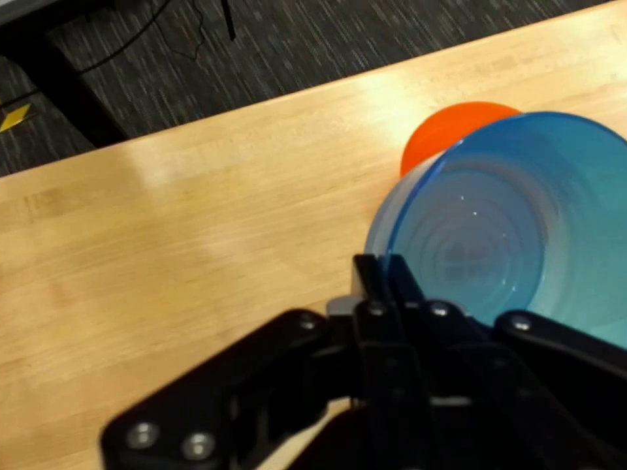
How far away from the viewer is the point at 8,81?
5.173 ft

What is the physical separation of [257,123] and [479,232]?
25.3cm

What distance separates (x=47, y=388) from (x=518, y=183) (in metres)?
0.352

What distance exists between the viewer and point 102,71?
157.9cm

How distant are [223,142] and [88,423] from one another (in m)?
0.244

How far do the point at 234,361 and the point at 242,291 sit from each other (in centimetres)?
27.7

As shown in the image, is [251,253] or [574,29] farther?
[574,29]

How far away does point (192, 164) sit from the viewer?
40.3 cm

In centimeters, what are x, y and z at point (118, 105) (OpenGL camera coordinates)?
(-64.0, 42.6, -154.7)

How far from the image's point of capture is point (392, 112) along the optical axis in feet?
1.366

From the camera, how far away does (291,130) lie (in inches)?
16.21

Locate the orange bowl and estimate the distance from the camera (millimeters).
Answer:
(447, 130), 386 millimeters

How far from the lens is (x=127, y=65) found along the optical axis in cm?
158.6

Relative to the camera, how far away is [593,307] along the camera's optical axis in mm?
198

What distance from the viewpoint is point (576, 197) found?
0.199 meters

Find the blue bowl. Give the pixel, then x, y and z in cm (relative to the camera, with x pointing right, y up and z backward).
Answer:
[607,215], at (11.6, 0.8, -19.4)

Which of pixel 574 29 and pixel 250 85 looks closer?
pixel 574 29

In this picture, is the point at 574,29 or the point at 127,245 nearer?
the point at 127,245

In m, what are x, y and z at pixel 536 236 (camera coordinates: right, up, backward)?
(0.097, -0.001, -0.212)
